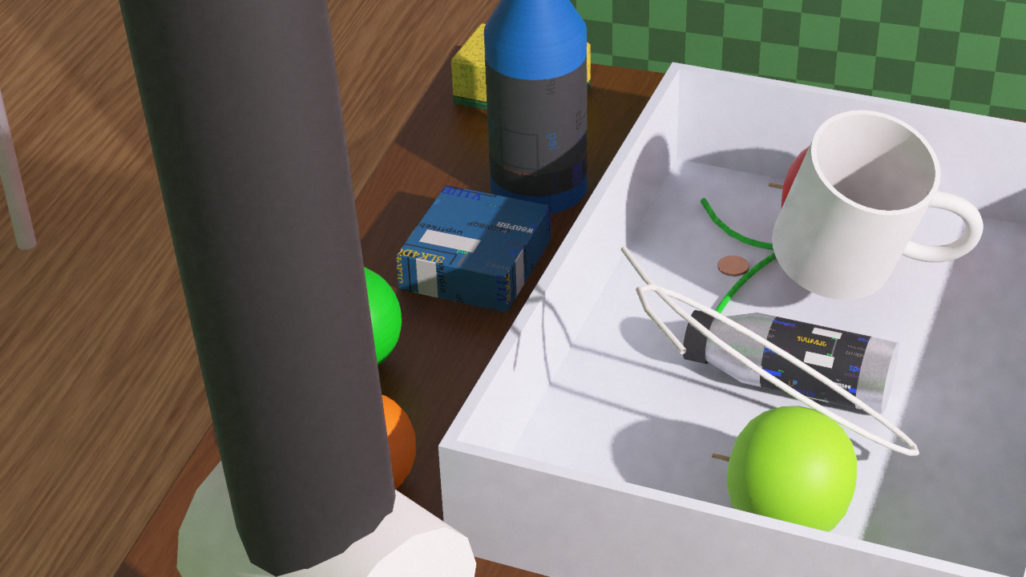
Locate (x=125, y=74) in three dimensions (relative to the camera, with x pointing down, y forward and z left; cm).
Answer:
(-36.6, 313.4, 66.4)

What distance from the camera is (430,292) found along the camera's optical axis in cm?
115.1

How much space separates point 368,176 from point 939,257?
1867 mm

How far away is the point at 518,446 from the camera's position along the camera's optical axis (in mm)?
1037

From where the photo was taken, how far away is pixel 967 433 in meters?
1.036

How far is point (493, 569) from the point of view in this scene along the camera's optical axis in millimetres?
967

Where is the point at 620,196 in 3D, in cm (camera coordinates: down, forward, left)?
(-5.7, 114.2, -6.7)

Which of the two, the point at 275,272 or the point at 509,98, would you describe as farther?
the point at 509,98

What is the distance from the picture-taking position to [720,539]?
35.38 inches

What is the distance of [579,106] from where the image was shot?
1185 millimetres

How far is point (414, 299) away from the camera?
1.152m

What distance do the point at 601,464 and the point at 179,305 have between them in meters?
1.686

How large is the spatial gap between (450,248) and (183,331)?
1.496m

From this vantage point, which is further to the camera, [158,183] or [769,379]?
[158,183]

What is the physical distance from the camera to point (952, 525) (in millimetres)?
979

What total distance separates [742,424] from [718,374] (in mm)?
45

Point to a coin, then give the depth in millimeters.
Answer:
(733, 265), 1162 millimeters

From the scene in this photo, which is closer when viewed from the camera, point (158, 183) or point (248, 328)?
point (248, 328)
